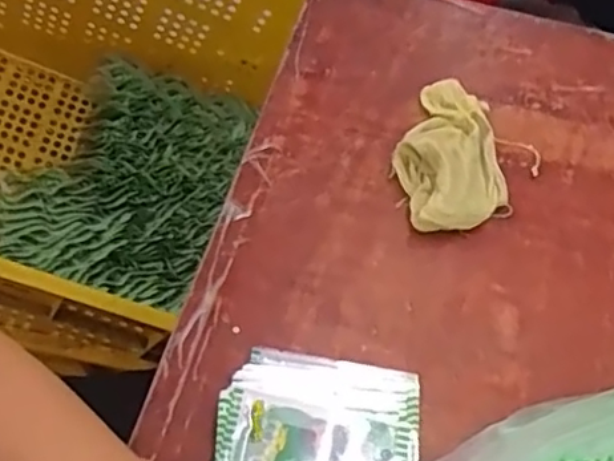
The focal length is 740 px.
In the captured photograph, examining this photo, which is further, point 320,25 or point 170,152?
point 170,152

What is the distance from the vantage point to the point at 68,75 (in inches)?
35.98

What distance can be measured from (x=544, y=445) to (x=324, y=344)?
134 millimetres

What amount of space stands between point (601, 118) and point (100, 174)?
0.530 metres

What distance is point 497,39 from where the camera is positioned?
1.854 ft

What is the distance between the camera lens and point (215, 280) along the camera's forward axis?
47.0 centimetres

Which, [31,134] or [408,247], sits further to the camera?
[31,134]

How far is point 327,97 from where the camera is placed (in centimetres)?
53.7

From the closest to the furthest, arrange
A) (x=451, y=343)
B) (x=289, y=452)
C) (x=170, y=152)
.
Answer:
1. (x=289, y=452)
2. (x=451, y=343)
3. (x=170, y=152)

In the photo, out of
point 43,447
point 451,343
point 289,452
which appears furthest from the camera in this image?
point 451,343

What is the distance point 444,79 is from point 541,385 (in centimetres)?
22.3

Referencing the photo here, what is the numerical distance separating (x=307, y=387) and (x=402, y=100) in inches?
8.84

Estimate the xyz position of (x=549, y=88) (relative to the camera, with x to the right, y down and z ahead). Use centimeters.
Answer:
(17.3, -10.3, 54.8)

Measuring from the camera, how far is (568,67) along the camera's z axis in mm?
554

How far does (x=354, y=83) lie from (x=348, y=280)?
0.156 meters

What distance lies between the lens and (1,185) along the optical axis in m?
0.832

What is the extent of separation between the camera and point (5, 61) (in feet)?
2.958

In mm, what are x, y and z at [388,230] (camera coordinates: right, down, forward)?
(52, 0, 491)

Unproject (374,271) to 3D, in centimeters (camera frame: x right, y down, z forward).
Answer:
(4.2, 2.6, 48.0)

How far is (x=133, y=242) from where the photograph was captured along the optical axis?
2.677 feet

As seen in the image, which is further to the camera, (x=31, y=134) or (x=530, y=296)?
(x=31, y=134)

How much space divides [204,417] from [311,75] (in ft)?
0.849

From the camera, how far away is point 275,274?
18.49 inches
